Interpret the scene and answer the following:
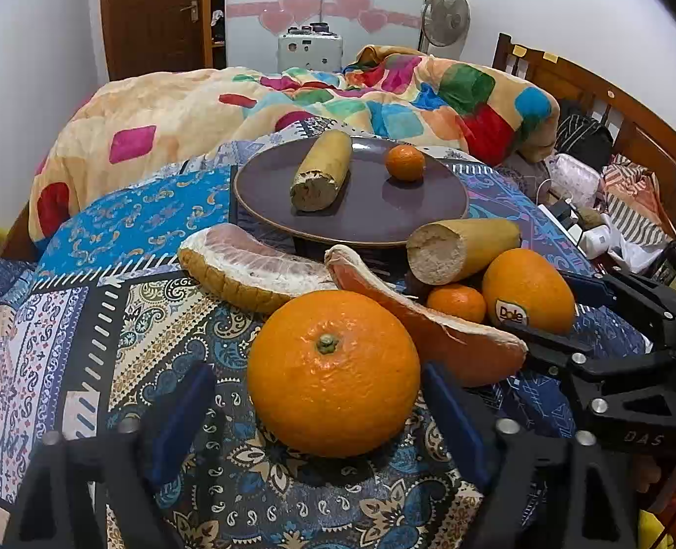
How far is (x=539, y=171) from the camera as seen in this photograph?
26.32 inches

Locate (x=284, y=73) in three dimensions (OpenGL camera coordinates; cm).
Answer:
(-17.6, 71.0, -88.6)

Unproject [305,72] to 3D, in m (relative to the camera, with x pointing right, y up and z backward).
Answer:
(-0.102, 0.716, -0.896)

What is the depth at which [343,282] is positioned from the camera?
0.135m

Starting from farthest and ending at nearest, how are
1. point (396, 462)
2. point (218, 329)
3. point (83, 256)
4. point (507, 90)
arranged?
1. point (507, 90)
2. point (83, 256)
3. point (218, 329)
4. point (396, 462)

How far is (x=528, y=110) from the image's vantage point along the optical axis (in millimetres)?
503

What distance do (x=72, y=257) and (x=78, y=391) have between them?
13.7cm

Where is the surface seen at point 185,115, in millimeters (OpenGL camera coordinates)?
(-275, 296, -449)

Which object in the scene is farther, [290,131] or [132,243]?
[290,131]

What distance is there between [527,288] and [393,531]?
0.127 metres

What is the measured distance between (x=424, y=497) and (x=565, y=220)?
28.99 inches

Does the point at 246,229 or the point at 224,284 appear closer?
the point at 224,284

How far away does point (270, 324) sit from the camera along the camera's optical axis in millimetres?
108

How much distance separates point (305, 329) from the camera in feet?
0.327

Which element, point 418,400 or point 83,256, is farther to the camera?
point 83,256

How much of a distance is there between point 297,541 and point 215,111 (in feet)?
1.954

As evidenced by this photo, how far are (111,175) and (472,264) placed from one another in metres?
0.547

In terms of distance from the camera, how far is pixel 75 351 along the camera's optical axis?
12.9 centimetres

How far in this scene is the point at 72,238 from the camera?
0.201 metres

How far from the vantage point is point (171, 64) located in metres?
1.710

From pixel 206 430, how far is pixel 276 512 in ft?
0.162

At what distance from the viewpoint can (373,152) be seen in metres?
0.302

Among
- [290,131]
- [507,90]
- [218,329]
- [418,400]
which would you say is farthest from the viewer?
[507,90]
